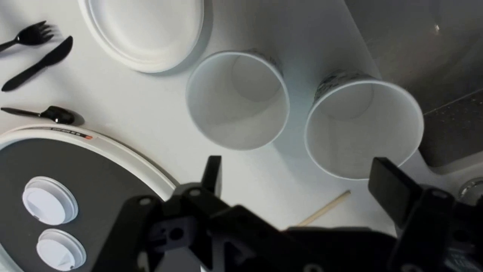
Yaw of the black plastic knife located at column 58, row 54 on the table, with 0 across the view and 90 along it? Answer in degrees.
Roughly 28 degrees.
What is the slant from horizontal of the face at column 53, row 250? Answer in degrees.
Roughly 5 degrees.
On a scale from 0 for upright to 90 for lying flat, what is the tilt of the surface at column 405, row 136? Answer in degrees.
Roughly 8 degrees.
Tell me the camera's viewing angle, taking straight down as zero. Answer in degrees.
Roughly 28 degrees.
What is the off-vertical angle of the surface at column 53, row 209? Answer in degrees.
Roughly 88 degrees.
